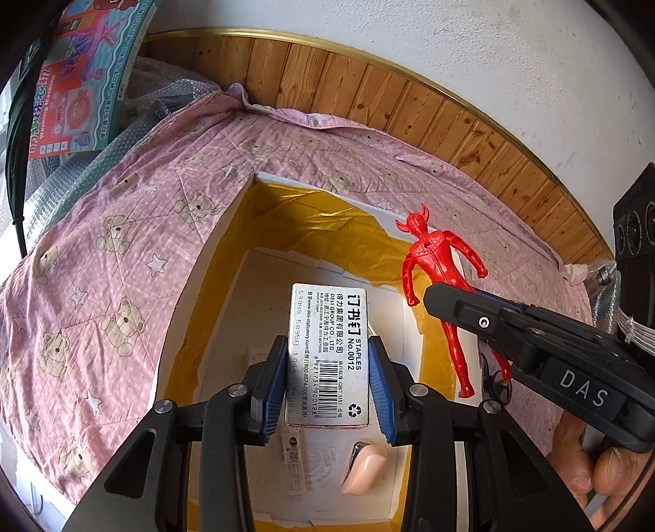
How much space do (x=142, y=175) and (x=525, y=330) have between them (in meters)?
0.496

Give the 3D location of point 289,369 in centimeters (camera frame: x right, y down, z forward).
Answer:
(-1.6, 4.0, 10.4)

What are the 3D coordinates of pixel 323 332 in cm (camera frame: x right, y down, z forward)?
(-0.2, 2.5, 11.3)

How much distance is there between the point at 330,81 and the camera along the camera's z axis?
440 millimetres

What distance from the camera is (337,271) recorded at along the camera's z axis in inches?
12.59

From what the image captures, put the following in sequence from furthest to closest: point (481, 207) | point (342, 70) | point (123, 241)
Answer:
point (481, 207) → point (342, 70) → point (123, 241)

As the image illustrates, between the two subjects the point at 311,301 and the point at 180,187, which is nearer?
the point at 311,301

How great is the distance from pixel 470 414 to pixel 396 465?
8.50 inches

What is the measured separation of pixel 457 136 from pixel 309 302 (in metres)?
0.586

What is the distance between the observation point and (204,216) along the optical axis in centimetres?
30.9

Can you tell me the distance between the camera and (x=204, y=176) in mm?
328

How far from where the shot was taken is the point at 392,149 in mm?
532

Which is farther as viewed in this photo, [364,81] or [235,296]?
[364,81]

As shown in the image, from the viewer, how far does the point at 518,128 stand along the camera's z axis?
0.392m

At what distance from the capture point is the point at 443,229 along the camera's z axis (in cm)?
46.4

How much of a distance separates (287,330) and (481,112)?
23.79 inches

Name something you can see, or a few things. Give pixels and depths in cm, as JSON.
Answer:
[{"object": "open cardboard box", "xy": [213, 262], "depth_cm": 18.5}]

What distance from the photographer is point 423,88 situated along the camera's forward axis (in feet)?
1.323
